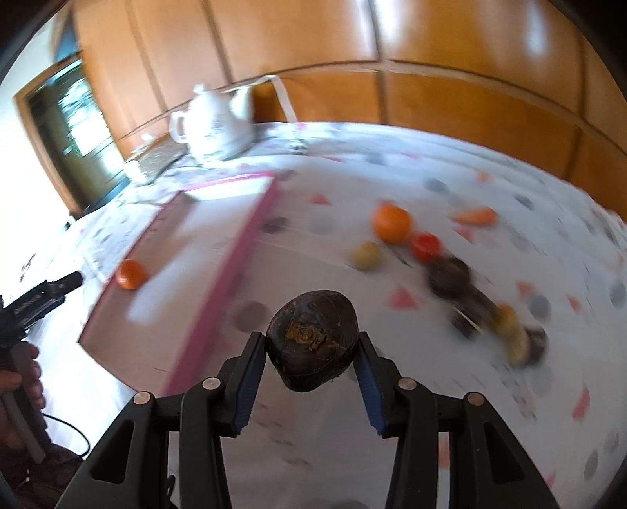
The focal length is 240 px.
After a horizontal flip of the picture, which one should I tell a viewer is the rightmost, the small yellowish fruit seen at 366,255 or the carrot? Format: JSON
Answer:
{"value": "the small yellowish fruit"}
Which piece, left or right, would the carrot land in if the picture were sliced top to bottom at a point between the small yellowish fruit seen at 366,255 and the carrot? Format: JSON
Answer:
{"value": "right"}
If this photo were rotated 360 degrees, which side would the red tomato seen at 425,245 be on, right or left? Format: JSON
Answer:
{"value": "right"}
